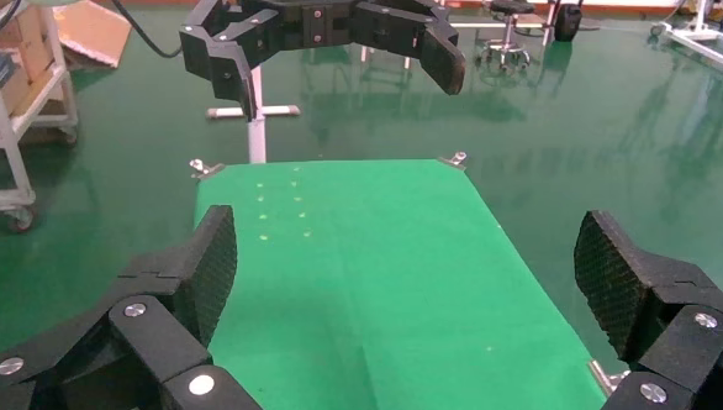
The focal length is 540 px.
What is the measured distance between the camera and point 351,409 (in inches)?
26.52

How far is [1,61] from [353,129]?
1.382 metres

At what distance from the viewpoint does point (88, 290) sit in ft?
4.957

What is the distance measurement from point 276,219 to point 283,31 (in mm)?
679

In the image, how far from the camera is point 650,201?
2.111 meters

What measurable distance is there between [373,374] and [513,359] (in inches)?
7.97

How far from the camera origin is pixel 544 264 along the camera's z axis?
1.785 meters

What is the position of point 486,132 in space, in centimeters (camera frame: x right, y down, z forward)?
(60.0, -34.6, 255.3)

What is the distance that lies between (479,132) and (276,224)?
70.35 inches

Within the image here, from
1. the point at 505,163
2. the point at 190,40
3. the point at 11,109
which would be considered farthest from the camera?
the point at 505,163

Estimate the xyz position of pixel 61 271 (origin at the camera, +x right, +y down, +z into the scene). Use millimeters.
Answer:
(-864, 190, 1570)

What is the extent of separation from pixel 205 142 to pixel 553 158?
4.897 ft

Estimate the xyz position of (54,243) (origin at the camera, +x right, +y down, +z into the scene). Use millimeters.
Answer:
(-940, 119, 1671)

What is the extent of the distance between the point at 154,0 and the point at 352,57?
1427 mm

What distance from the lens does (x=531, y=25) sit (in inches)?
145.33

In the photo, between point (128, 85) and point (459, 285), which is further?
point (128, 85)

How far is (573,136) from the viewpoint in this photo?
2542mm

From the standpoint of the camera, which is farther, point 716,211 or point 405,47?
point 716,211

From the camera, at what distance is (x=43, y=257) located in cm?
162.2

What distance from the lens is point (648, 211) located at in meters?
2.060

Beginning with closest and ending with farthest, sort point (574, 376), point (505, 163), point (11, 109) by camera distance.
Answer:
point (574, 376) < point (11, 109) < point (505, 163)

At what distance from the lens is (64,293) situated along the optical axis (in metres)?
1.504

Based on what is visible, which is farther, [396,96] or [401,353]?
[396,96]
